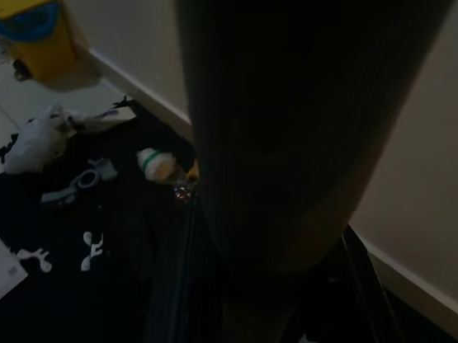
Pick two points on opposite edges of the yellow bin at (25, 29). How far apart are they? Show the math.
Physical span ≈ 17.9 cm
Opposite edges: (4, 40), (62, 11)
Span in pixels = sqrt((62 - 4)^2 + (40 - 11)^2) = 65 px
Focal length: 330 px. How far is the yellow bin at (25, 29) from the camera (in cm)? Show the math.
Depth = focal length * physical span / span in pixels = 330 * 17.9 / 65 = 90.9 cm
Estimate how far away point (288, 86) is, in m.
0.044
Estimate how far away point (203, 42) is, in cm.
4.6
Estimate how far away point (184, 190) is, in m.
0.763
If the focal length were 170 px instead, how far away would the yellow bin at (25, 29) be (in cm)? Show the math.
Depth = focal length * physical span / span in pixels = 170 * 17.9 / 65 = 46.8 cm
